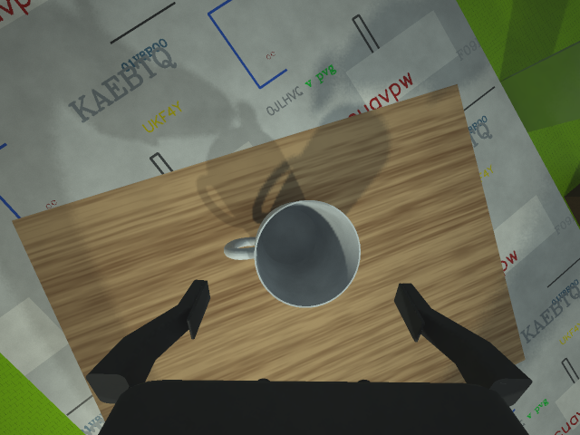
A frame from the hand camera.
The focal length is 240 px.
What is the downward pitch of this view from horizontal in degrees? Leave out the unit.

81

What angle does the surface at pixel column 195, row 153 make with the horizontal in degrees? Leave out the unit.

0

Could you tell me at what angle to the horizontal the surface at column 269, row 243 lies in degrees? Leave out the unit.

0

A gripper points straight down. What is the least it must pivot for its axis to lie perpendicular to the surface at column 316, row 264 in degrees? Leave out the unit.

84

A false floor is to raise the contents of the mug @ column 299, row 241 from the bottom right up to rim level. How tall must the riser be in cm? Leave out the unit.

10.8

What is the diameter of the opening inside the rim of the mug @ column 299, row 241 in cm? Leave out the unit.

8.6

